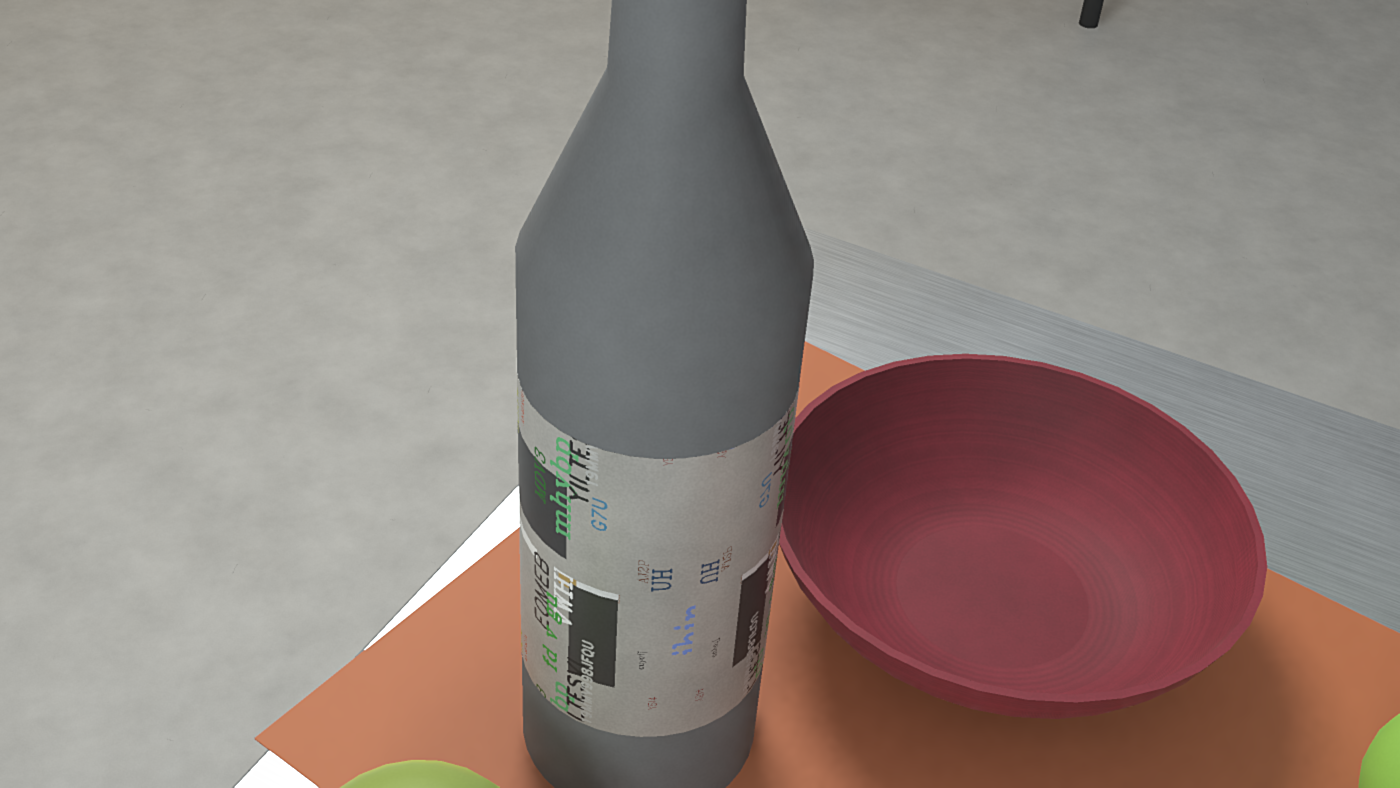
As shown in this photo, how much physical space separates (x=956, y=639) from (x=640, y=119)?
26.3 cm

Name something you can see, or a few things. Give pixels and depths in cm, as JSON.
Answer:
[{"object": "bowl", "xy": [1018, 535], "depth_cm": 59.7}]

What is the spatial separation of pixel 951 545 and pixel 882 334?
0.439ft

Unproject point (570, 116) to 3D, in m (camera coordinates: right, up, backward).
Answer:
(-0.165, 0.353, -2.033)

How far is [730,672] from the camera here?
0.467m

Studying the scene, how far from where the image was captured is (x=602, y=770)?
48.3 cm

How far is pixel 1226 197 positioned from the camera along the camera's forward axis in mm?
1978

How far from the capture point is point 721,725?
481 mm

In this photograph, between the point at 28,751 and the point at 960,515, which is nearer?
the point at 960,515

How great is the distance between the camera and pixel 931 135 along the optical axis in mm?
2051

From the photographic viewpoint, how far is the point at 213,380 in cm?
159.4

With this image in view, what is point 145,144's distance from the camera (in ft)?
6.307

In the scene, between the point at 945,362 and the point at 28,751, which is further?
the point at 28,751

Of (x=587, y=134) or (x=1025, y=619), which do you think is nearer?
(x=587, y=134)

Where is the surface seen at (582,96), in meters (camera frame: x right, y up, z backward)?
(-0.152, 0.386, -2.074)

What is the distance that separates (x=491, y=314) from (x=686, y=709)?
127.1 centimetres

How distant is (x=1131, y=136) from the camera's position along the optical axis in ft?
6.826

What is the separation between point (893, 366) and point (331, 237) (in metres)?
1.301
